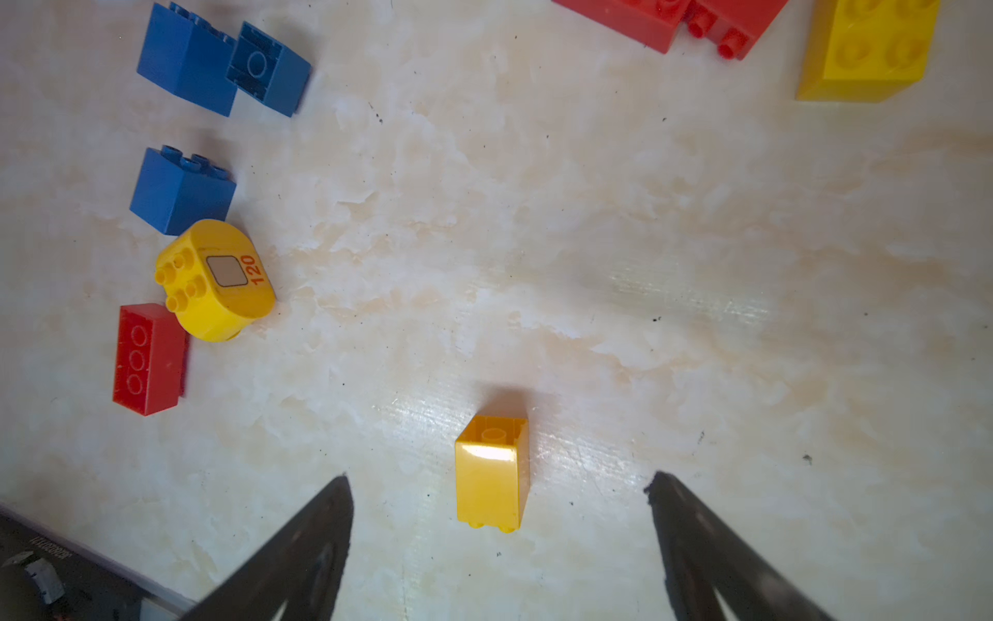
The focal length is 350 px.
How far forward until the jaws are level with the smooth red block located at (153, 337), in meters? 0.129 m
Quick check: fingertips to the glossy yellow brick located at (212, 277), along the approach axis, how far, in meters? 0.117 m
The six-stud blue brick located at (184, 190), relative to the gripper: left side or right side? left
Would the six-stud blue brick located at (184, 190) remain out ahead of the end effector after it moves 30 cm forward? no
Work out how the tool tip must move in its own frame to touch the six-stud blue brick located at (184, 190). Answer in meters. left by 0.187 m / up by 0.051 m / forward by 0.147 m
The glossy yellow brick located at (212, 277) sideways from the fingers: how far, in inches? left by 6.4 in
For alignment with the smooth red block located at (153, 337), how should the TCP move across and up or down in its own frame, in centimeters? left by 22.7 cm / down by 3.3 cm
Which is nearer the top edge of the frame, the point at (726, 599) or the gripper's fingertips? the gripper's fingertips
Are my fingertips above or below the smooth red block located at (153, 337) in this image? below
